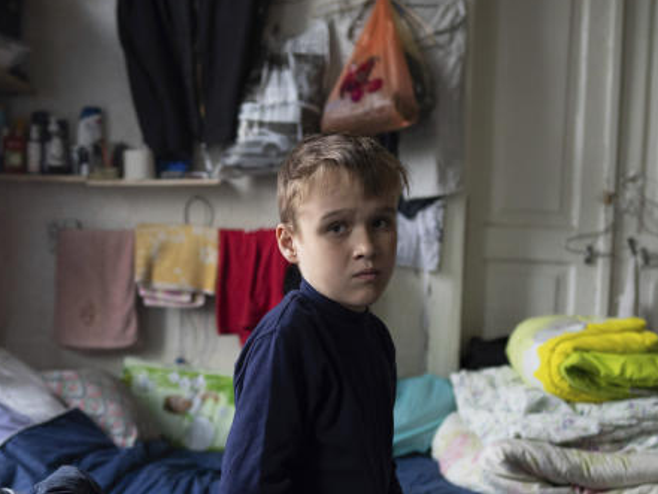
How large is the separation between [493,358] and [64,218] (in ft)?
5.48

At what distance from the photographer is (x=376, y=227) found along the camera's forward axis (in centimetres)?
132

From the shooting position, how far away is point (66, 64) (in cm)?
309

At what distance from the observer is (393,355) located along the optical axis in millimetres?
1473

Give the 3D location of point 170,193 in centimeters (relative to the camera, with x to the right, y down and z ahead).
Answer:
(-59, -19, 311)

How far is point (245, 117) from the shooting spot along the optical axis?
2.84 m

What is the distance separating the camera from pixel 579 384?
2365 mm

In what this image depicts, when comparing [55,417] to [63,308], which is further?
[63,308]

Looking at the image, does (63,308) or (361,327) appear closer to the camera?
(361,327)

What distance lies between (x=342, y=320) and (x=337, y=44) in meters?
1.94

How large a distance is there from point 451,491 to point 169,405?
3.50 ft

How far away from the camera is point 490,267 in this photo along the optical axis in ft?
10.7

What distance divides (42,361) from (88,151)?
2.65 feet

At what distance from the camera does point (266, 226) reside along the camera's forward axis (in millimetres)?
3087

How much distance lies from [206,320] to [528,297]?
1268 millimetres

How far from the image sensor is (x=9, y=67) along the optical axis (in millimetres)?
2822

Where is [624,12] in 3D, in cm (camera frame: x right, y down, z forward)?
(115, -90, 334)

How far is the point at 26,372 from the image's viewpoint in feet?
8.30

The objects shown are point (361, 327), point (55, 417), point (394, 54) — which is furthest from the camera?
point (394, 54)

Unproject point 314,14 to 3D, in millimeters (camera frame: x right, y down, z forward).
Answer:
(-56, -834, 3099)

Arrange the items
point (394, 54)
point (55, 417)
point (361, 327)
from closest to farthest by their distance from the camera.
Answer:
point (361, 327), point (55, 417), point (394, 54)

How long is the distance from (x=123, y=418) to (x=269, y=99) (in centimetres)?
116

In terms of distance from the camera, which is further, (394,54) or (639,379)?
(394,54)
